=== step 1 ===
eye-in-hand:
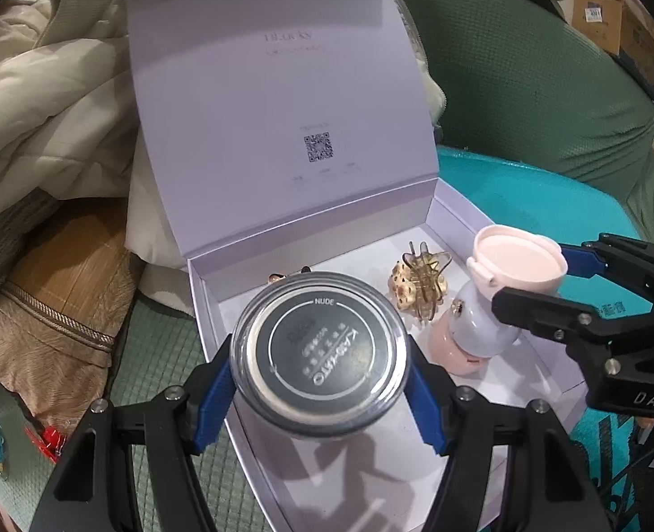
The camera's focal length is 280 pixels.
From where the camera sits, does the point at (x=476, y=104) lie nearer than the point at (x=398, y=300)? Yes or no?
no
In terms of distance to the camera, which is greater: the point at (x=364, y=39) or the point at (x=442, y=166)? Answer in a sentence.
It would be the point at (x=442, y=166).
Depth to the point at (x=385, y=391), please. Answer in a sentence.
The depth is 8.0 cm.
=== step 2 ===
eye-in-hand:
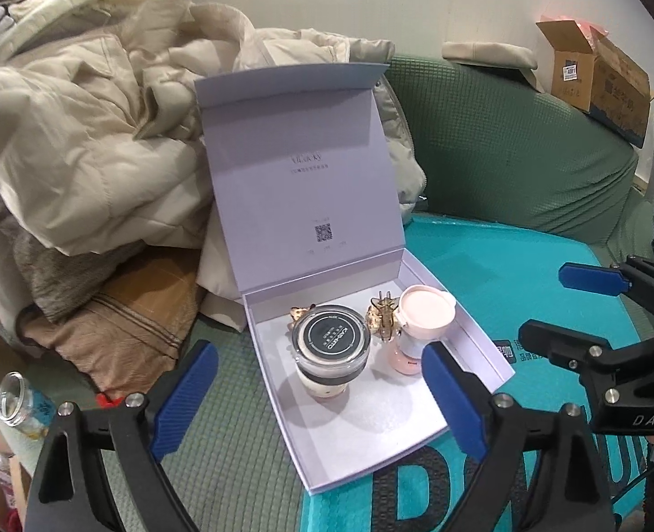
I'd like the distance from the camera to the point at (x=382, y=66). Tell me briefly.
Looks like 25.7 cm.
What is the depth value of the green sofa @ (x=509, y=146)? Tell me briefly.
Roughly 43.4 cm.
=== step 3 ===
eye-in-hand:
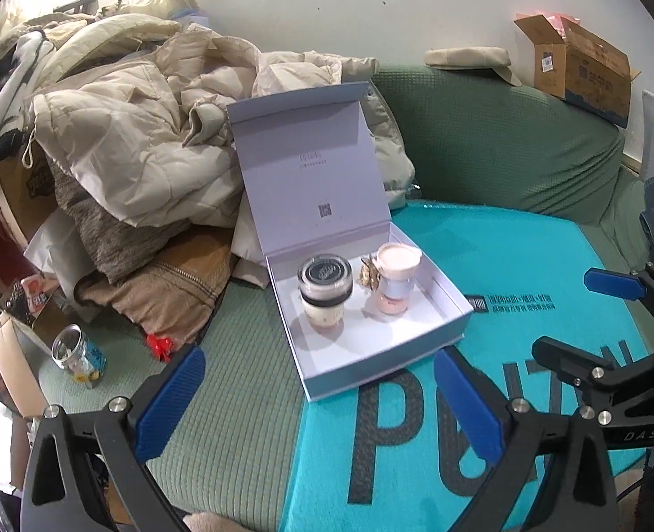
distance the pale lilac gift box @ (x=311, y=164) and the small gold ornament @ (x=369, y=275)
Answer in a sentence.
It comes to 19.3 cm.
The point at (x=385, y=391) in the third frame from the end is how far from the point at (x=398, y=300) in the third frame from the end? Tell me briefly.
12.5 cm
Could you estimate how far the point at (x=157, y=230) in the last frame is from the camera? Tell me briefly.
Somewhere near 36.1 cm.
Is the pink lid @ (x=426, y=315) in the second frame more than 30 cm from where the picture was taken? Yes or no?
no
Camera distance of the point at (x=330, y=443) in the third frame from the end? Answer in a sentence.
It's 14.4 cm away.
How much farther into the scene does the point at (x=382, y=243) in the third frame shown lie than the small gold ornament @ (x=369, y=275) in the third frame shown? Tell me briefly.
Close to 6.5 cm.
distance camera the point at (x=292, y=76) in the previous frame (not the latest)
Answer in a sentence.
I'd say 24.6 cm.
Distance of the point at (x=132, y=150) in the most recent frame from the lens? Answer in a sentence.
It's roughly 25.4 cm from the lens.
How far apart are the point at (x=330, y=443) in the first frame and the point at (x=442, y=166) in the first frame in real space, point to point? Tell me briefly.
Looks like 35.4 cm.
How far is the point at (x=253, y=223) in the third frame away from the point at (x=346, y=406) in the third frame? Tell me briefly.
roughly 29.5 cm
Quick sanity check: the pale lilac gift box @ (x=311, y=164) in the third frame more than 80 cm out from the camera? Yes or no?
no
